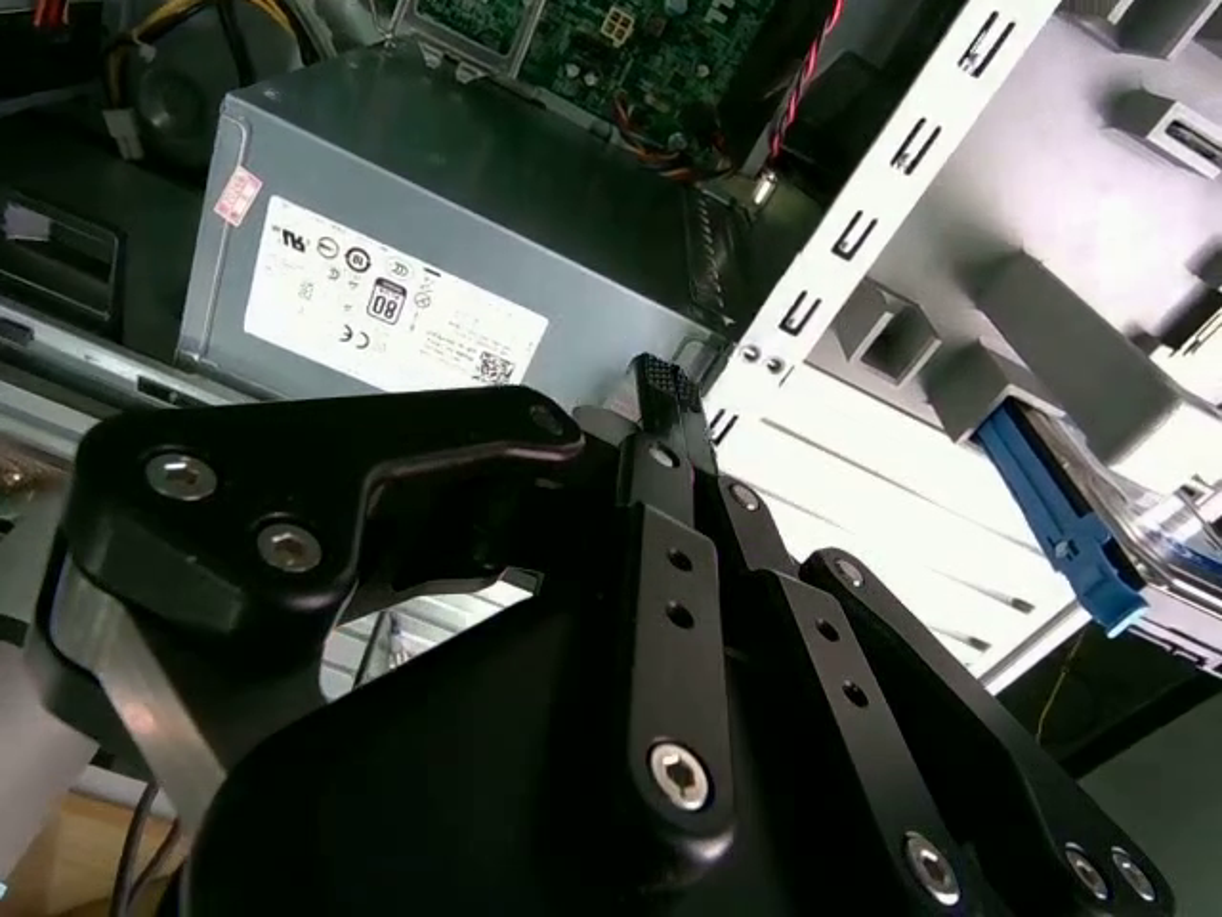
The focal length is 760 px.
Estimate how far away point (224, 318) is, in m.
0.21
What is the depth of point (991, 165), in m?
0.32
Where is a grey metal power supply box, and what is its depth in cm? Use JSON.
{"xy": [413, 230], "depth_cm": 19.4}
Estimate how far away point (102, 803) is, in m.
0.88
